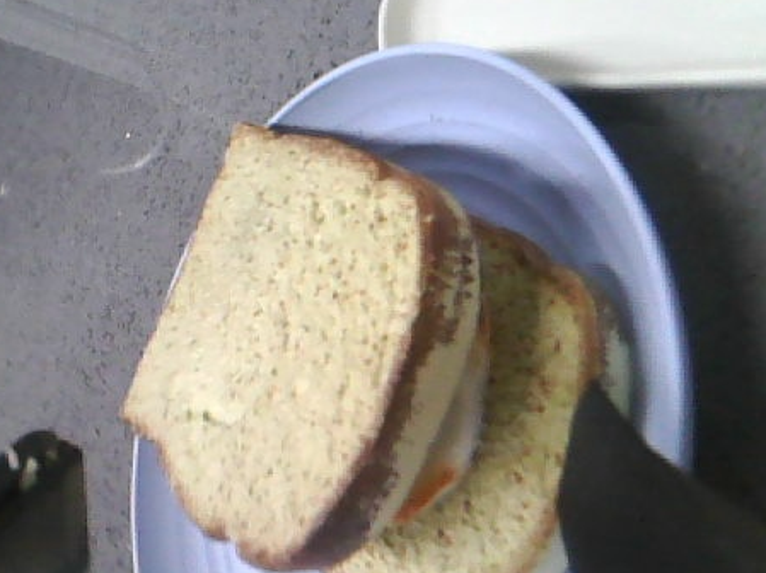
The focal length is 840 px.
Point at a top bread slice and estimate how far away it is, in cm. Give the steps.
Pixel: (302, 362)
Edge pixels: (231, 540), (383, 162)
Span in the image = sqrt((383 - 231)^2 + (540 - 162)^2) = 407 px
True span ≈ 10.0 cm
Depth = focal length * true span / span in the image = 840 * 10.0 / 407 = 20.6 cm
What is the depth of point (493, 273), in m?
0.207
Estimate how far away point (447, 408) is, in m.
0.188
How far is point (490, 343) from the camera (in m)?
0.202
